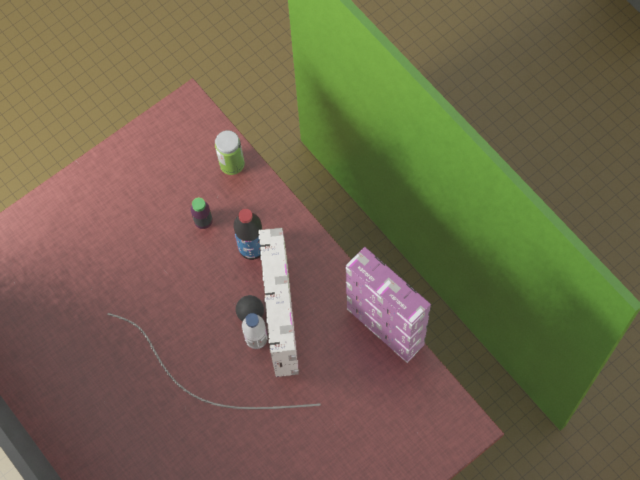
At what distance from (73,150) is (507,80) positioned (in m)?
1.407

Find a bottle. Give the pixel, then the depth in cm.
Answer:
[248, 234], 292.4 cm

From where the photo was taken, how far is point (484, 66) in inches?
162.70

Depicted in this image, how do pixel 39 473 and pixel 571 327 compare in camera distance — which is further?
pixel 571 327

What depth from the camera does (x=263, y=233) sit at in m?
2.874

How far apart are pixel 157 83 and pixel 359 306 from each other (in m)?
1.532

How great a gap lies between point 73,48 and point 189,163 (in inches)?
48.38

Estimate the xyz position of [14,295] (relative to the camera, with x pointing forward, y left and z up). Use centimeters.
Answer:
(304.3, 72.8, -13.2)

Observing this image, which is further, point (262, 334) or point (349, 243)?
point (349, 243)

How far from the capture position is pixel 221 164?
310.5 centimetres

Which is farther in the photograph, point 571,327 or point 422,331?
point 571,327

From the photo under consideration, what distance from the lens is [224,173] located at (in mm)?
3148

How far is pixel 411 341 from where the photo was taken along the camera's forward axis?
2.817 m

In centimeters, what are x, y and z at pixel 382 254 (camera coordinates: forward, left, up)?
(389.9, -19.1, -4.4)

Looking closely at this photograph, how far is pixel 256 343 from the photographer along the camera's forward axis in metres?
2.939

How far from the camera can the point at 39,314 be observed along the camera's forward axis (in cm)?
302.4

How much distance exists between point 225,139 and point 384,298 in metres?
0.608

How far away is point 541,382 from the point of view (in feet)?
11.615
